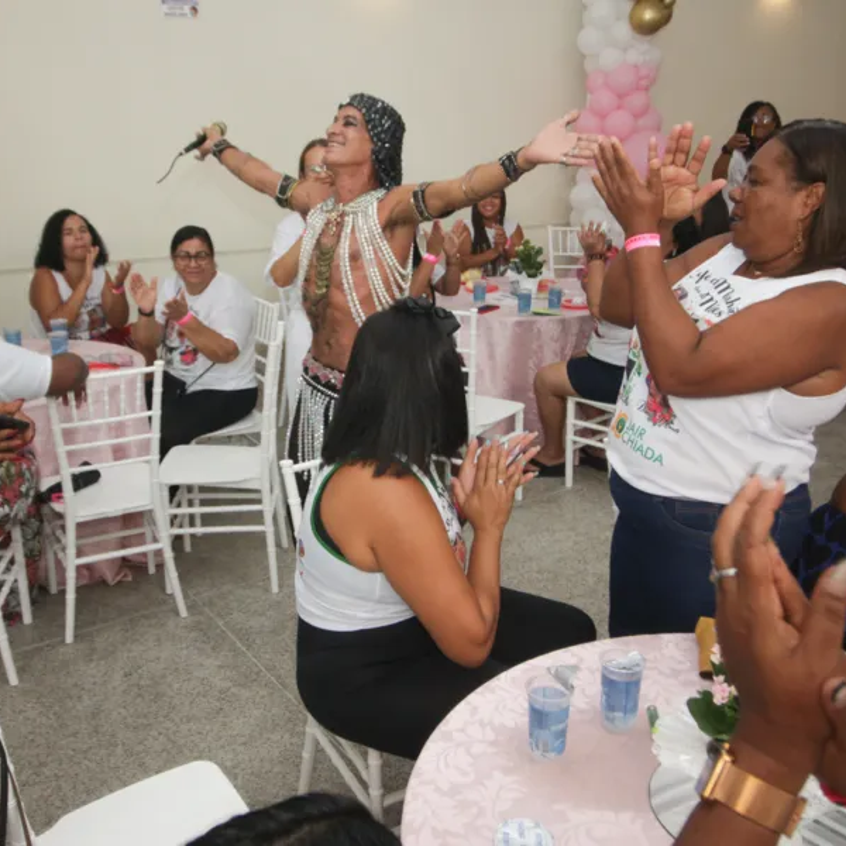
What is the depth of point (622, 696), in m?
1.302
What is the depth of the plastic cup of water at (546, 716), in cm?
124.1
